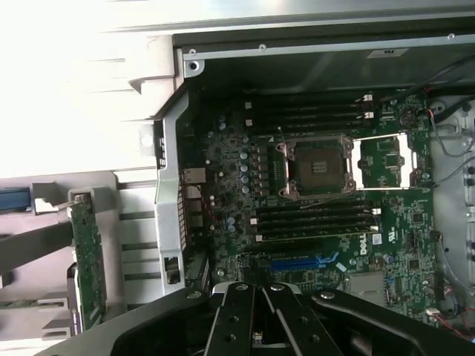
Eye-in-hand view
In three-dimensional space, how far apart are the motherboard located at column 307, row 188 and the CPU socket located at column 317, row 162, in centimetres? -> Looks like 3.4 cm.
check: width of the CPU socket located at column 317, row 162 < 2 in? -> Nope
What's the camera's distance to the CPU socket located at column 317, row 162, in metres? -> Close to 0.356 m.
